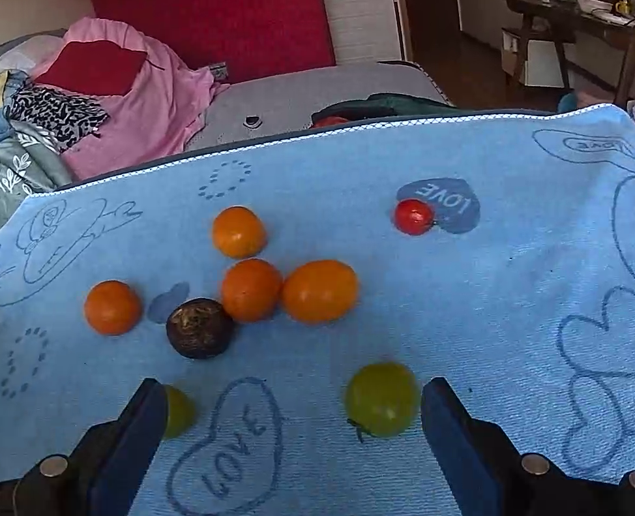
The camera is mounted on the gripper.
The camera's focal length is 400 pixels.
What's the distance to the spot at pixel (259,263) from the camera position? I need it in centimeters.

22.8 cm

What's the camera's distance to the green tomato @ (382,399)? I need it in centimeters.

16.2 cm

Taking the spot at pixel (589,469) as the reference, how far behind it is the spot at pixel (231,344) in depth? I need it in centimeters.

9.5 cm

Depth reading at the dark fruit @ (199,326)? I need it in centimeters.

21.9 cm

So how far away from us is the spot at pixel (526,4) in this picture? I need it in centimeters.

171.2 cm

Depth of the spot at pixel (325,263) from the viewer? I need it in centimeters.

22.4 cm

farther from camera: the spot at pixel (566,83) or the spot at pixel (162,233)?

the spot at pixel (566,83)

